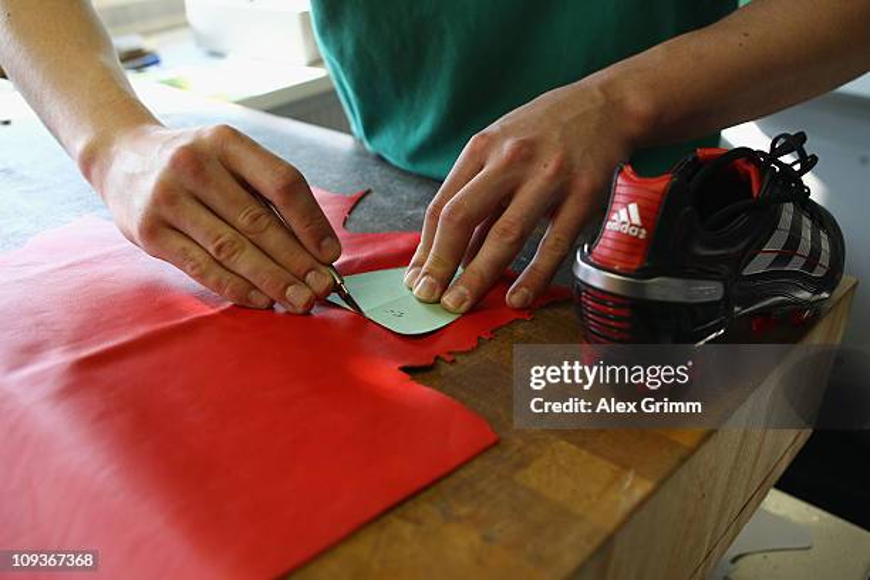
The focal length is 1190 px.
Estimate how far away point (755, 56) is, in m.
0.944
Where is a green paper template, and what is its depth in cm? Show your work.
Position in the image: (393, 303)
Opposite edges: (344, 282), (447, 324)
Size in the image = √((447 - 344)² + (324 - 282)²) = 111 px
Physical size ≈ 8.7 cm
Distance from the camera = focal length × physical size / size in the image = 1190 × 8.7 / 111 = 93.3 cm
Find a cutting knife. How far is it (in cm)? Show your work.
Position in the image: (330, 267)
Opposite edges: (255, 191), (364, 314)
Size in the image = √((364 - 255)² + (314 - 191)²) = 164 px
Physical size ≈ 13.0 cm
Distance from the camera = focal length × physical size / size in the image = 1190 × 13.0 / 164 = 94.3 cm
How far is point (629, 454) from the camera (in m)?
0.776
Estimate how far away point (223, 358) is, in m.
0.863
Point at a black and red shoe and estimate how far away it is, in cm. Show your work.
Position in the image: (707, 246)
Opposite edges: (576, 294), (823, 209)
Size in the image = √((823 - 576)² + (294 - 209)²) = 261 px
Physical size ≈ 17.6 cm
Distance from the camera = focal length × physical size / size in the image = 1190 × 17.6 / 261 = 80.2 cm
